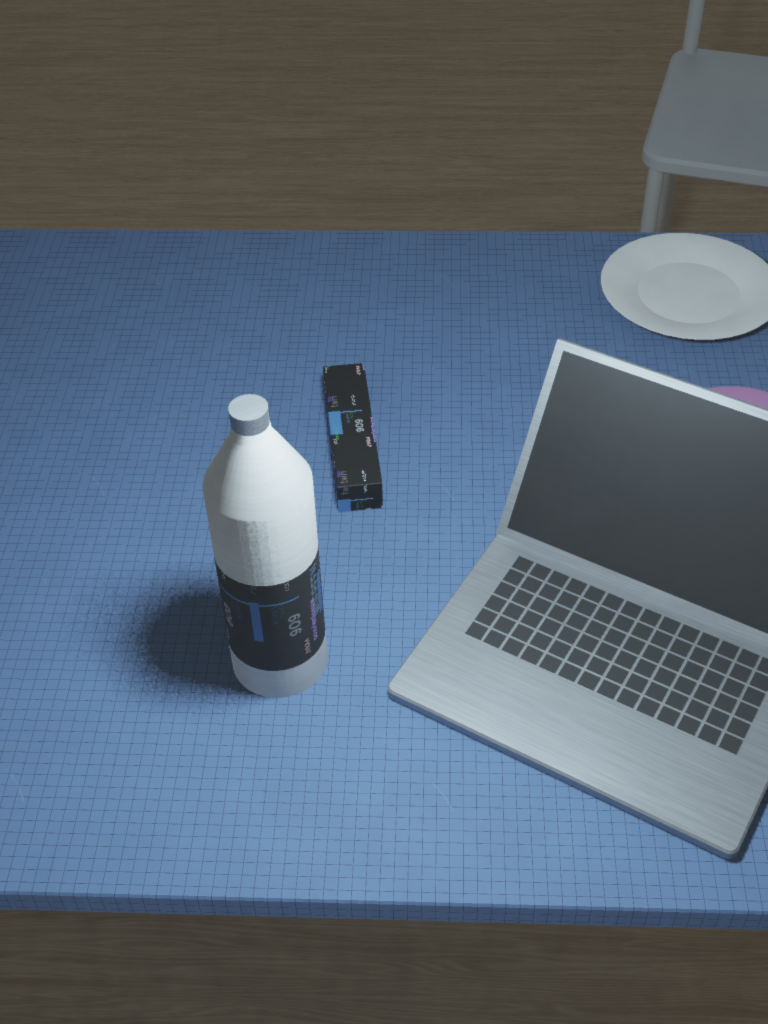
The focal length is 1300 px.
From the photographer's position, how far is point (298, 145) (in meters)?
3.144

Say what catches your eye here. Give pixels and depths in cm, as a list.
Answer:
- laptop [621,603]: 122.3 cm
- bottle [266,554]: 103.3 cm

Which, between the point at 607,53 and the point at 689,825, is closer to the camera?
the point at 689,825

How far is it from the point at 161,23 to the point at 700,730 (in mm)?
3061

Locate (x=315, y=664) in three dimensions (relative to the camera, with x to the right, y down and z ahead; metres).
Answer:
(-0.062, 0.137, 1.165)

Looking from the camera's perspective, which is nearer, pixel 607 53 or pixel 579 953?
pixel 579 953

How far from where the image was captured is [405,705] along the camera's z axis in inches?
45.69

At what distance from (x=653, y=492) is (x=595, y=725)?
0.758 feet

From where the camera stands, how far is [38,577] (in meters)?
1.278

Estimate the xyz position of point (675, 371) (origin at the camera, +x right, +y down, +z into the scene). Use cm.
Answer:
(33.2, -16.0, 147.5)

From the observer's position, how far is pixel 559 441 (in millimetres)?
1246

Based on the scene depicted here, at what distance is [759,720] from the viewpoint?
1.130 meters

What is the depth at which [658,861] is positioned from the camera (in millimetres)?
1052

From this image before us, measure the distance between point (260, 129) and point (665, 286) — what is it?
1.870 meters

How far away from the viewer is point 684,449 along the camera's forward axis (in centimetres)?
119.4

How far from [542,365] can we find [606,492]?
0.971 feet

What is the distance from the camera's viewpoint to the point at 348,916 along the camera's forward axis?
1.050 m

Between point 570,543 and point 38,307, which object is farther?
point 38,307
